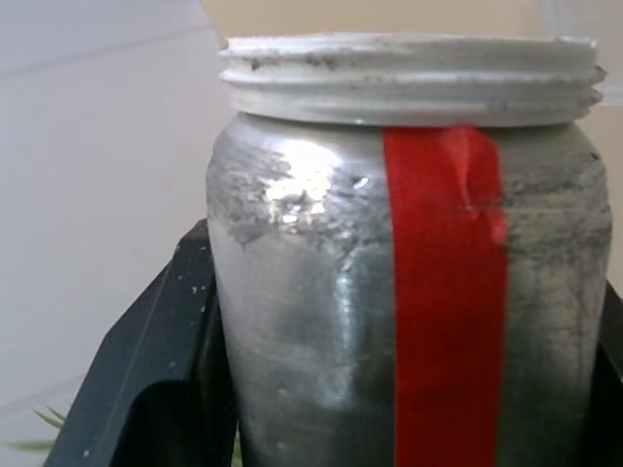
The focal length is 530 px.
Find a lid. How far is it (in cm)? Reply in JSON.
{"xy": [350, 78], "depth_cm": 5.7}
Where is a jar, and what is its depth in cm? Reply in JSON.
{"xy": [408, 197], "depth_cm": 5.4}
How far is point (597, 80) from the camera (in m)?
0.06
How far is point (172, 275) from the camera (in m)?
0.07
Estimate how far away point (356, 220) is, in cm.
5.4
